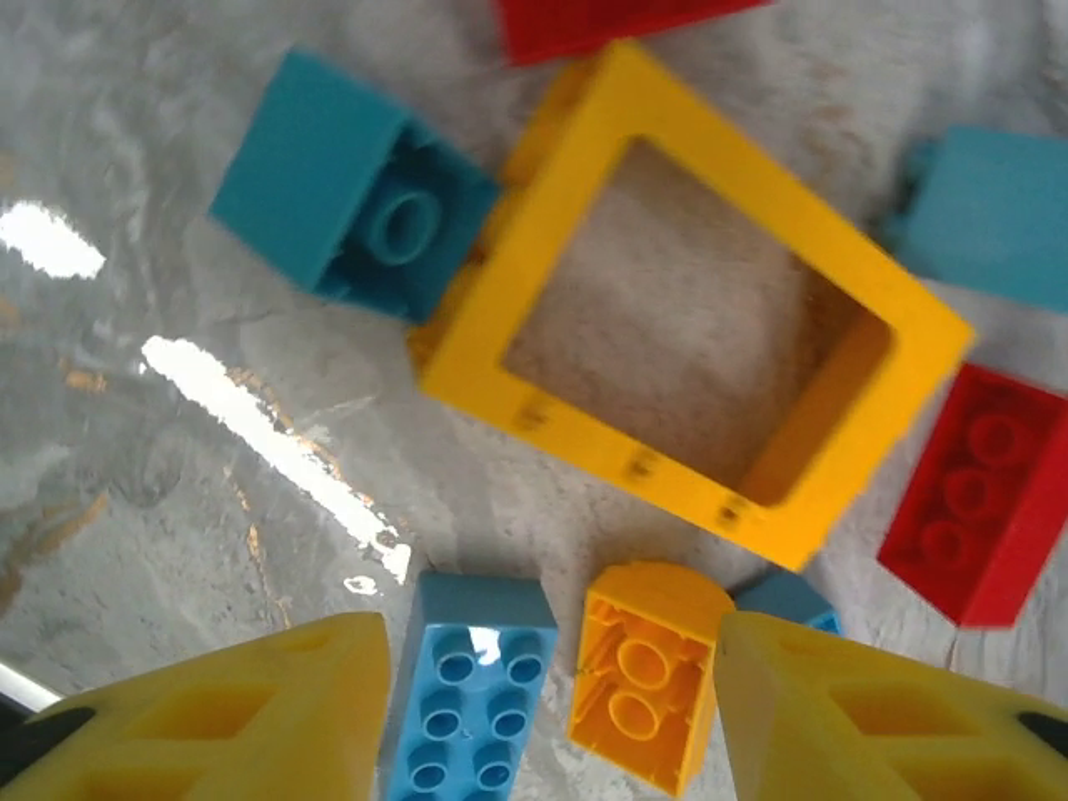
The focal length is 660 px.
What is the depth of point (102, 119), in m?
0.11
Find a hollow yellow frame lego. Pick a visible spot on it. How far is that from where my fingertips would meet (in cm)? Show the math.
Where the fingertips would meet: at (551, 647), depth ~ 9.3 cm
Hollow yellow frame lego: at (618, 99), depth ~ 10.1 cm
Forward = object depth - fingertip depth = 10.1 - 9.3 = 0.8 cm
Right of the fingertips ~ 1.0 cm
Down from the fingertips ~ -8.2 cm
Distance = sqrt(forward**2 + right**2 + down**2) = sqrt(0.8**2 + 1.0**2 + (-8.2)**2) = 8.3 cm
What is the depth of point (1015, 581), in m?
0.17
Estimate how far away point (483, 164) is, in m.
0.13
